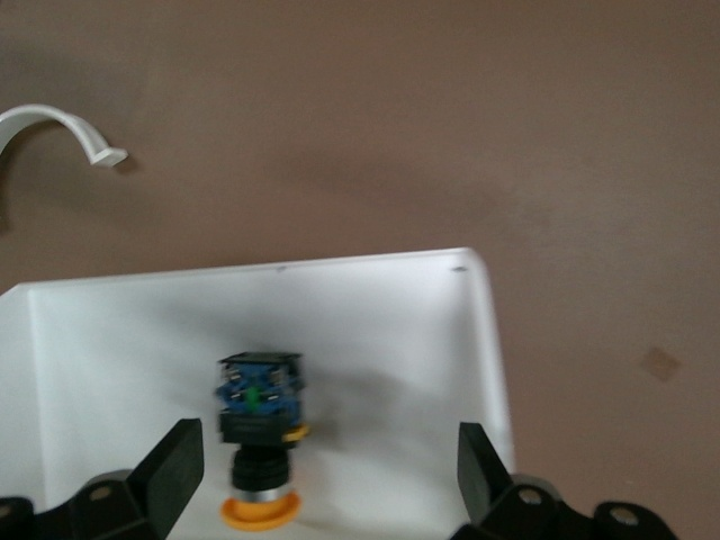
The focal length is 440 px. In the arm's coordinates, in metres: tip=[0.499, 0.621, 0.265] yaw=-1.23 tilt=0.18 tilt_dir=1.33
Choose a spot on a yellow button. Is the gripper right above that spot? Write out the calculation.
Yellow button: pixel (260, 433)
Going straight down, the gripper lands at: (361, 381)
Error right in the picture ≈ -0.042 m
Error up in the picture ≈ -0.016 m
Picture right, in the arm's axes = (cos(yaw), sin(yaw)) = (cos(-1.23), sin(-1.23)) = (0.334, -0.942)
Picture up, in the arm's axes = (-sin(yaw), cos(yaw)) = (0.942, 0.334)
Move = error right × picture right + error up × picture up = -0.042 × (0.334, -0.942) + (-0.016) × (0.942, 0.334) = (-0.029, 0.034) m
Target = tip + move = (0.499, 0.621) + (-0.029, 0.034) = (0.470, 0.655) m
Length of the move = √((-0.029)² + 0.034²) = 0.045 m
Lined up (within 0.02 m)? 0.045 ≥ 0.02, so no
